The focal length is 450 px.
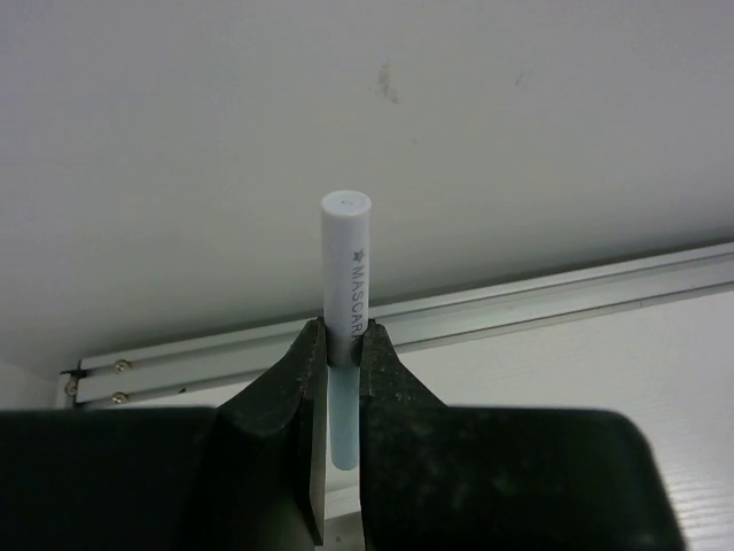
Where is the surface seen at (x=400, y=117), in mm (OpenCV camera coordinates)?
(17, -93, 264)

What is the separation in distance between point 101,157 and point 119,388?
0.222 metres

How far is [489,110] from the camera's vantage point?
0.889 ft

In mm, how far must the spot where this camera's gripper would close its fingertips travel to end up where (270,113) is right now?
152

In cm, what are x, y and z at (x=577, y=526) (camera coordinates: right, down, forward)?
(1.3, 1.6, 2.9)

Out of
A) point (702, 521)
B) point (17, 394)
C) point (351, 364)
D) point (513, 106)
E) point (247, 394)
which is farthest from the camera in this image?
point (17, 394)

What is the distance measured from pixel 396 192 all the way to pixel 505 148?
0.257ft

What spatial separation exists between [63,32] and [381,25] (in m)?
0.141

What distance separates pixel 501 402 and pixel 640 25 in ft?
0.872

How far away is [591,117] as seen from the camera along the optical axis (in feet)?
0.946

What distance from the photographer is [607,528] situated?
0.095ft

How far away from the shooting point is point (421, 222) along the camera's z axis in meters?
0.349

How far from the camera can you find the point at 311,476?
0.255ft

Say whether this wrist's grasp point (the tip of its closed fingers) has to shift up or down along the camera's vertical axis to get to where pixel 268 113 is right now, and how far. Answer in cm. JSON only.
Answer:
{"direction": "up", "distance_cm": 10.8}

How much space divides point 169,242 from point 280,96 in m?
0.144

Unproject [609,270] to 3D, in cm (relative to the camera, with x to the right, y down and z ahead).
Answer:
(22.8, -0.6, 42.8)

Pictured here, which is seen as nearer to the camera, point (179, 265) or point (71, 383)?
point (179, 265)

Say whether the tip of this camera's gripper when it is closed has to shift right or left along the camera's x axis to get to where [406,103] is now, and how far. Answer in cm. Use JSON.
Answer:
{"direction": "right", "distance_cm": 2.7}

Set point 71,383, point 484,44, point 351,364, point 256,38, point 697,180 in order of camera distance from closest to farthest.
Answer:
point 351,364 → point 256,38 → point 484,44 → point 697,180 → point 71,383

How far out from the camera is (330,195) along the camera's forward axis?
0.108m

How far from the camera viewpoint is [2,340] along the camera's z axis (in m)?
0.384

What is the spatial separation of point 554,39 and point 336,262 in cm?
20.5

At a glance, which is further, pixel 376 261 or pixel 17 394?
pixel 17 394

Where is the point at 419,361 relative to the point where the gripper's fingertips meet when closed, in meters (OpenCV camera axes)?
(0.047, 0.052, 0.226)

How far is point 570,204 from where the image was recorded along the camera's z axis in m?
0.364

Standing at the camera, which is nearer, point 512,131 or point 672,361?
point 512,131

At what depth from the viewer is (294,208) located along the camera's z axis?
0.312m
